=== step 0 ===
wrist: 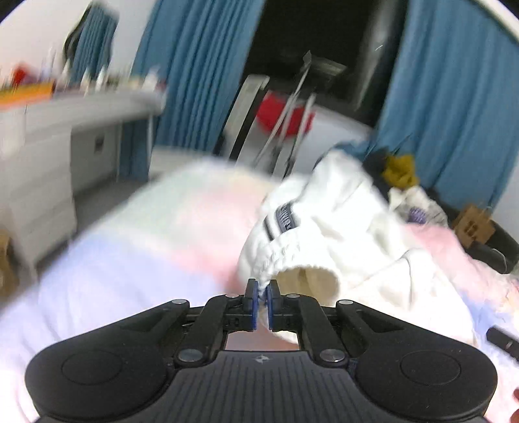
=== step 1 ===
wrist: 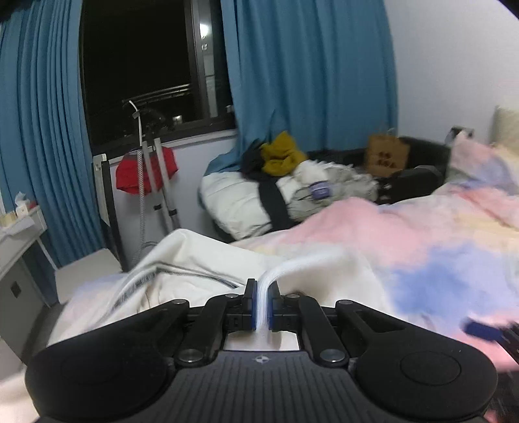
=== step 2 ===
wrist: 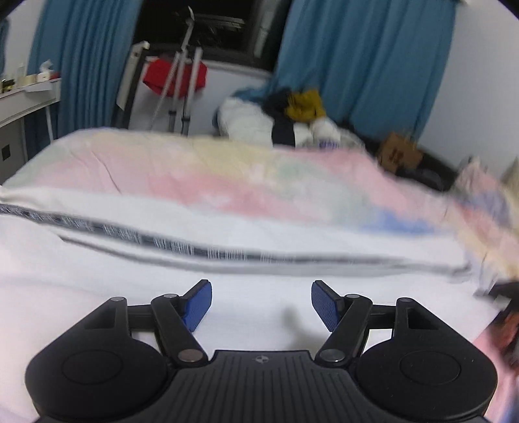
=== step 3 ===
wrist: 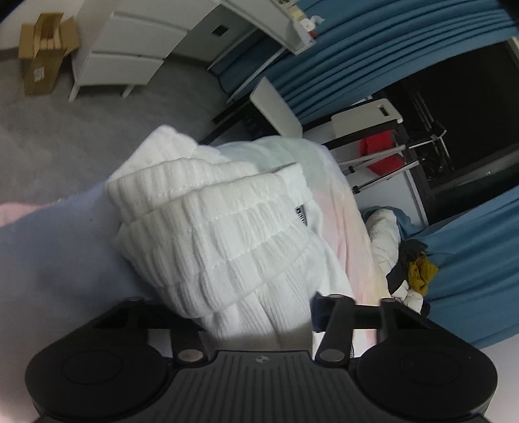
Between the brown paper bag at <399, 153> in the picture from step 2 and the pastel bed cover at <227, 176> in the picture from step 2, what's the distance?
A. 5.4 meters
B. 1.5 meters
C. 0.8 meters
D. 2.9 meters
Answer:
B
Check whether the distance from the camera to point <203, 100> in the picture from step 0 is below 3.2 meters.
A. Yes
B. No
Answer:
A
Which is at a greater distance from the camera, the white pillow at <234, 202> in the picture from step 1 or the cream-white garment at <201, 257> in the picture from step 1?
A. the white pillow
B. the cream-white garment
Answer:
A
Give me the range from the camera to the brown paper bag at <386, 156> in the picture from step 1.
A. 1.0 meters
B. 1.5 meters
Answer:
B
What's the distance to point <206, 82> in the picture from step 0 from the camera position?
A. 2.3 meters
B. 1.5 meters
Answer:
B
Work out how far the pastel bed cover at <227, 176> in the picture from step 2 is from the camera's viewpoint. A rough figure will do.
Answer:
0.5 meters
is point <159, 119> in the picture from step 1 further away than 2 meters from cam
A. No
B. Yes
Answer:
A
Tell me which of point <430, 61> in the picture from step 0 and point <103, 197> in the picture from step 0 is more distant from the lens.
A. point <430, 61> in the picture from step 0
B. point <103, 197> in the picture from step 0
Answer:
B
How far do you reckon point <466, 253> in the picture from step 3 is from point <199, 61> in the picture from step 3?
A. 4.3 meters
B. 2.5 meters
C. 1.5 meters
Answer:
B
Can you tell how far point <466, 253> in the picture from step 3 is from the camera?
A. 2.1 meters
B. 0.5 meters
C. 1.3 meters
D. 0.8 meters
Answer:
C
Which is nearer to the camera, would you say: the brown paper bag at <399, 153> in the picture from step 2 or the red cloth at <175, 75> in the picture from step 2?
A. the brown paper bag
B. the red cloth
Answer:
B
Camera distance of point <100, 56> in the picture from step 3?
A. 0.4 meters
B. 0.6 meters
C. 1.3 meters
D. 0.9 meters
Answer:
B
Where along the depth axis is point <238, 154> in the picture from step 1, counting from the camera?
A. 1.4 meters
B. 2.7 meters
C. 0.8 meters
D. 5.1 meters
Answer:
A
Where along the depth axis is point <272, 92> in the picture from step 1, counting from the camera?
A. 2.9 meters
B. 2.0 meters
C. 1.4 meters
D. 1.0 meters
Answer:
C
